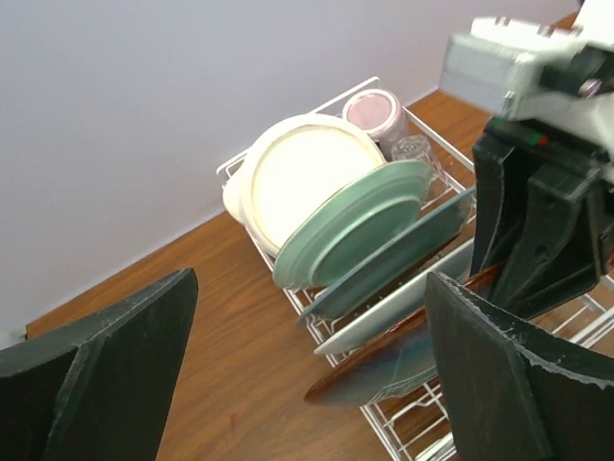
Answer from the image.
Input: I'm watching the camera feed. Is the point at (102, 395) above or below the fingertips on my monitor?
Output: Below
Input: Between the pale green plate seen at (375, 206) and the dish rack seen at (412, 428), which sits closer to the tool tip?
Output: The pale green plate
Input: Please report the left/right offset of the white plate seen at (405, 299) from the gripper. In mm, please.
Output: Right by 62mm
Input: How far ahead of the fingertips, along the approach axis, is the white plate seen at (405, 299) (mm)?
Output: ~80mm
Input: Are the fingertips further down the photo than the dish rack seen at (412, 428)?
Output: No
